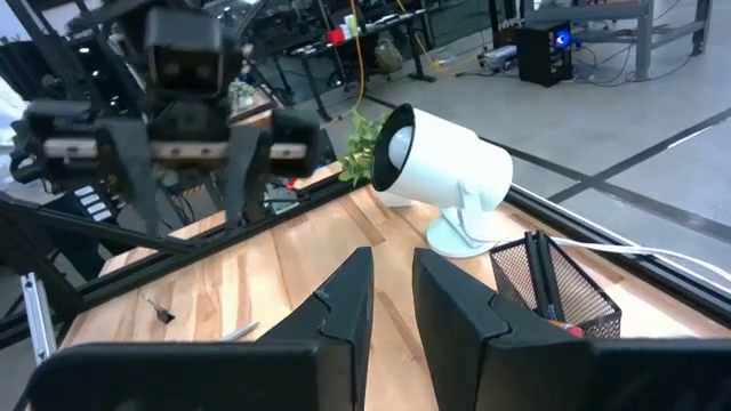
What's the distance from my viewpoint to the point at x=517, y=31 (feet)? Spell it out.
Eleven feet.

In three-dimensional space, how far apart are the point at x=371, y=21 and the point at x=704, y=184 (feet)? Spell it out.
Twelve feet.

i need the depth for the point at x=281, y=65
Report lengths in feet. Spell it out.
Fifteen feet.

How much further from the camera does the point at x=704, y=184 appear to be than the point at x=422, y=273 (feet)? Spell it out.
Five feet.

